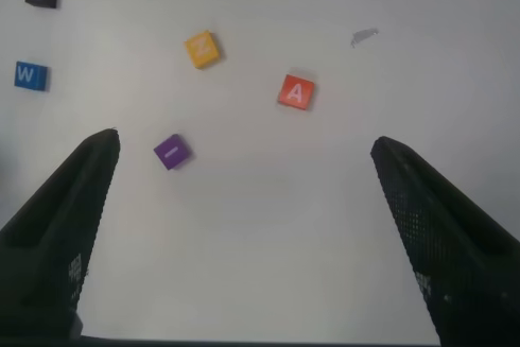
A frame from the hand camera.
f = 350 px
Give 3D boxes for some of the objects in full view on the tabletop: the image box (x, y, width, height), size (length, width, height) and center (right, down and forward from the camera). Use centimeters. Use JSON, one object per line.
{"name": "blue cube", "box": [15, 62, 33, 29], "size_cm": [3.5, 2.8, 1.6], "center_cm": [-26.4, -11.3, 36.9]}

